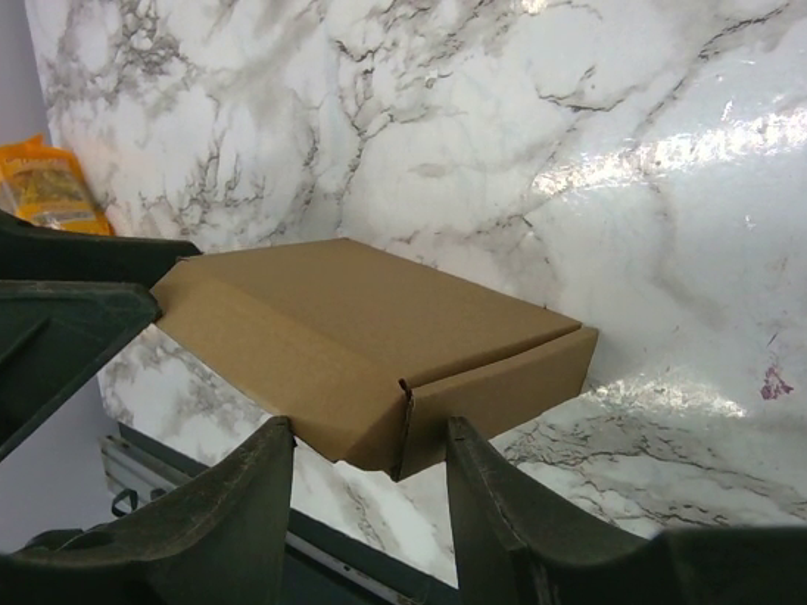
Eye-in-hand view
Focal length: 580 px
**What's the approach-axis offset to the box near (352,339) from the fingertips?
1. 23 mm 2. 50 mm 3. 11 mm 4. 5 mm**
1

